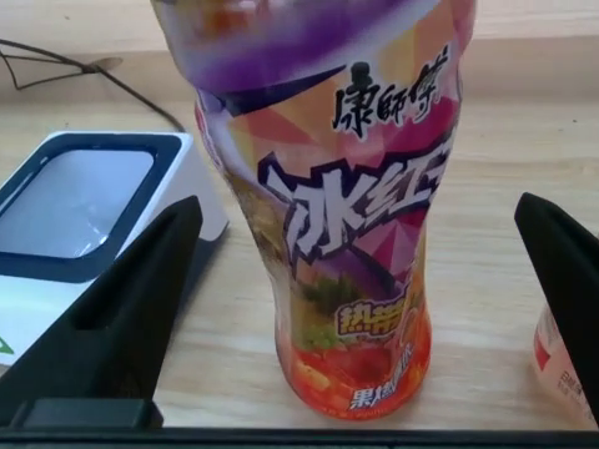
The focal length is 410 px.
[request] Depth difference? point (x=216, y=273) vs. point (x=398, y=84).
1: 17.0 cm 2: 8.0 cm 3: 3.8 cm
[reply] 1
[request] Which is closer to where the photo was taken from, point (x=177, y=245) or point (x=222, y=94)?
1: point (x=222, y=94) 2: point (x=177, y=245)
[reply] 1
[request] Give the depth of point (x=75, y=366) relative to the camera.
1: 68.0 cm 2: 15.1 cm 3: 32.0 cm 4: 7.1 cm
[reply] 4
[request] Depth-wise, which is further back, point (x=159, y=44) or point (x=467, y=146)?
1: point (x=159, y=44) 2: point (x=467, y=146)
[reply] 1
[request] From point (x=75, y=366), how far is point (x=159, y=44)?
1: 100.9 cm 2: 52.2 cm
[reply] 2
